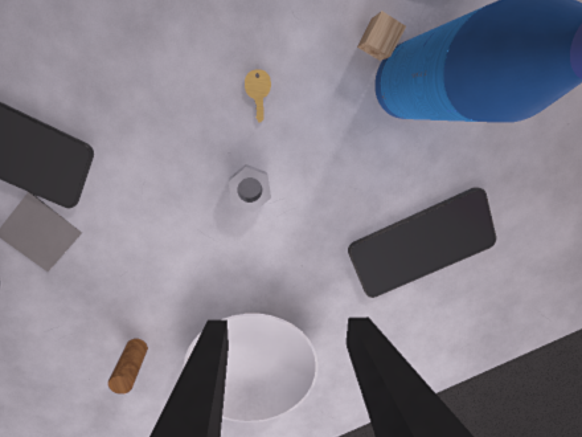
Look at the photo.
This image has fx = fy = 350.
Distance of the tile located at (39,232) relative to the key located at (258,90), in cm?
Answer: 26
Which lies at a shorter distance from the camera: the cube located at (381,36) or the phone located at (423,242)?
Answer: cube
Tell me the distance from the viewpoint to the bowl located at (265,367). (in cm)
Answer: 42
